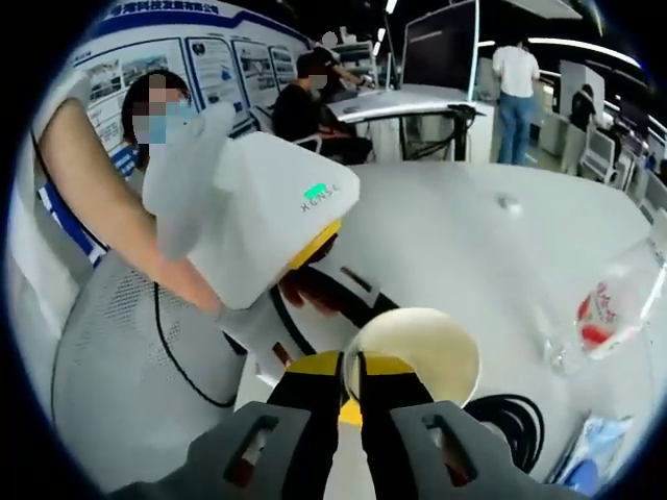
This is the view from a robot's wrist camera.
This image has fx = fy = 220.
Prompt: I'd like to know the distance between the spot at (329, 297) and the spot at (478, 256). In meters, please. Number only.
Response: 0.200

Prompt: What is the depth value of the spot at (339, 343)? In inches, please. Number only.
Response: 7.7

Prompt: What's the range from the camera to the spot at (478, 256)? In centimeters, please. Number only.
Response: 23.9

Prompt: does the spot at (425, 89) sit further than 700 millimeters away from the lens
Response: No

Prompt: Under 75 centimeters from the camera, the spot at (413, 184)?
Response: Yes

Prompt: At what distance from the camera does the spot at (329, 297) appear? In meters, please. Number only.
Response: 0.144

